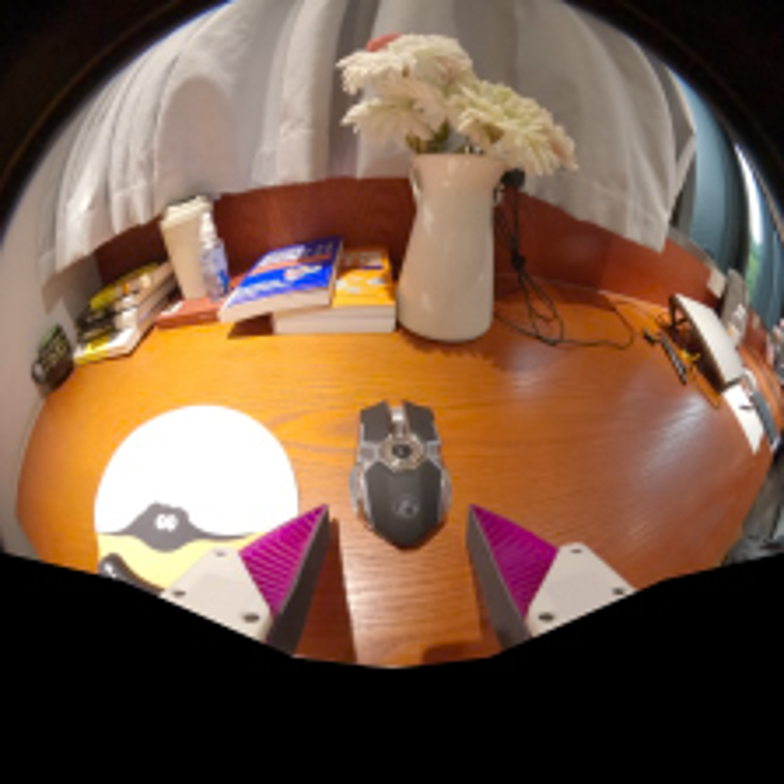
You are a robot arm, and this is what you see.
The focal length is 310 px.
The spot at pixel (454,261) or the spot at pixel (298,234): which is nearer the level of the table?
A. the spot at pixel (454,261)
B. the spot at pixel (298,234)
B
